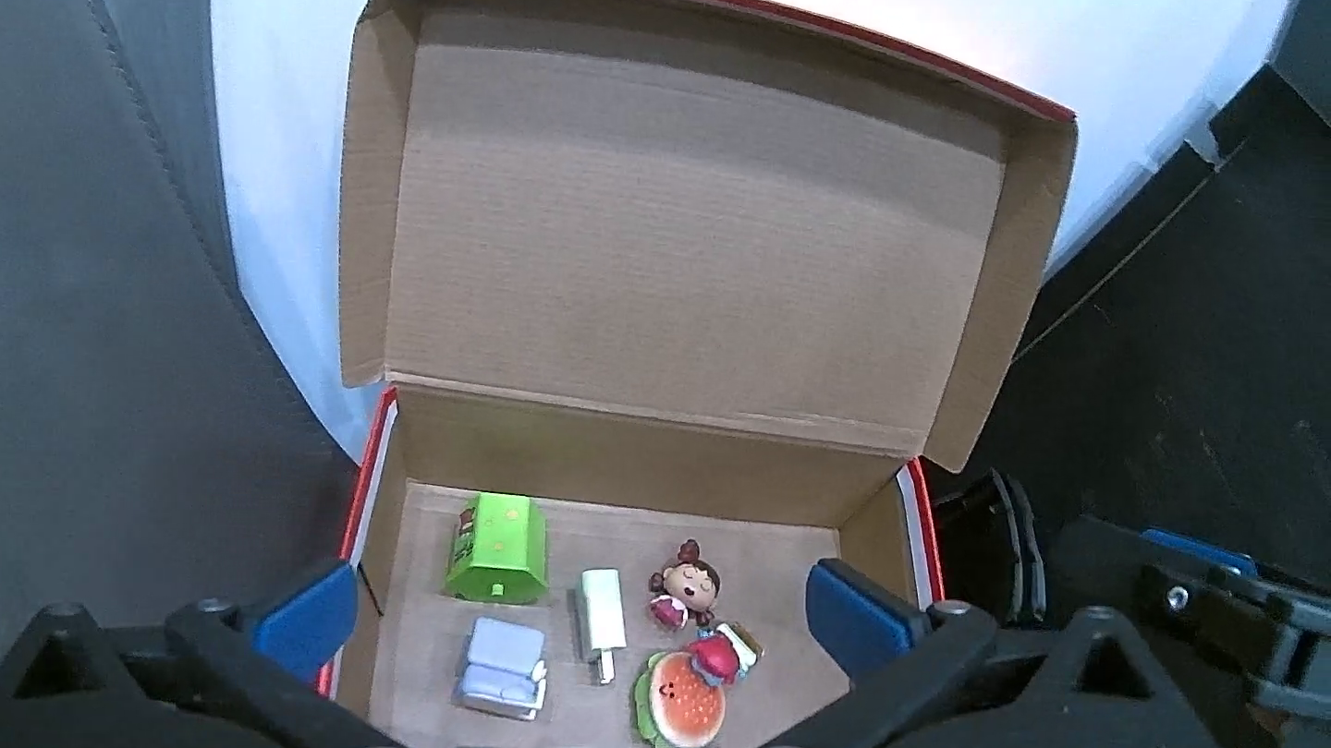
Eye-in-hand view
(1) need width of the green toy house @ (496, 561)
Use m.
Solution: 0.054 m
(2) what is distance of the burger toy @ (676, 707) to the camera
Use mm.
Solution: 360 mm
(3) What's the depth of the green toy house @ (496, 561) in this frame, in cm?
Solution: 37.4 cm
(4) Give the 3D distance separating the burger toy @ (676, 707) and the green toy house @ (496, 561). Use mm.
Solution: 128 mm
